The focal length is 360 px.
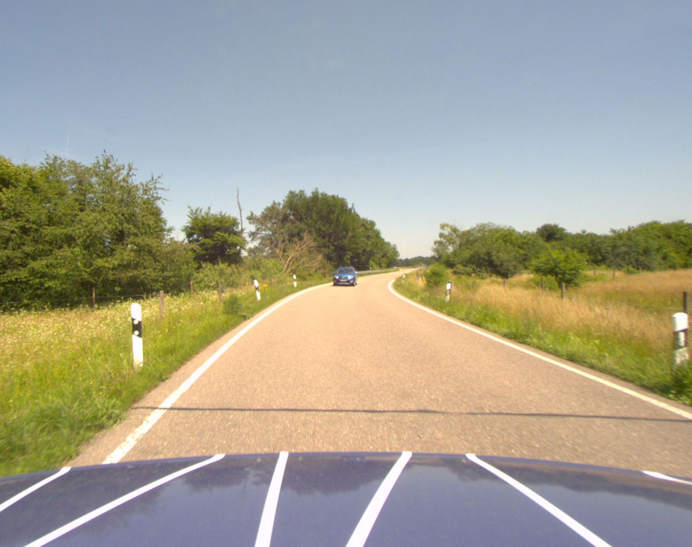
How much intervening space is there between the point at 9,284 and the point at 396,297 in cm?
2135

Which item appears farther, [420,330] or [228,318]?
[228,318]

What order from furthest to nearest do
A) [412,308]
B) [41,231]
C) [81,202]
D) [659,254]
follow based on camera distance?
[659,254]
[81,202]
[41,231]
[412,308]

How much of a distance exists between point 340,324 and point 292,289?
34.6 feet

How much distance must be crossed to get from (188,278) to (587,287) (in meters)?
27.2

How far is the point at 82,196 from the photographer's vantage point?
22.8m

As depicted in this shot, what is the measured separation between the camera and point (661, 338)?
9168 millimetres

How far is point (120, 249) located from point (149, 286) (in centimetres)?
318

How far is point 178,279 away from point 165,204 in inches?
205

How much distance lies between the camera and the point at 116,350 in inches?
289

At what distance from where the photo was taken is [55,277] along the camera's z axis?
62.6 ft

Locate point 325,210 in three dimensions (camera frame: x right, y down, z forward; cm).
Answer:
(-322, -842, 4895)

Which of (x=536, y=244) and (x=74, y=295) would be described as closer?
(x=74, y=295)

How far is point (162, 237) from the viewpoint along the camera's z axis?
2450 cm

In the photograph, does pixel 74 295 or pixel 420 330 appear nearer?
pixel 420 330

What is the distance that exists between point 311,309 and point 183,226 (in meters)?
25.4

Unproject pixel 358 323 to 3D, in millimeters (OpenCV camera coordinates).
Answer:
(219, 1349, 10076)

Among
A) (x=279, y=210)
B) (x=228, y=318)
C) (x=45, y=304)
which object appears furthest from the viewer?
(x=279, y=210)

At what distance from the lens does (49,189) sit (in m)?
18.9

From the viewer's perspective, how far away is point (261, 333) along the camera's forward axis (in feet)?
28.2

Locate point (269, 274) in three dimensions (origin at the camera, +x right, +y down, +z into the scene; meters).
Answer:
(-6.59, 0.08, 29.62)

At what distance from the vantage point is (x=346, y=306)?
1388 centimetres

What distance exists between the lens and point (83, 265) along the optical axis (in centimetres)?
1873
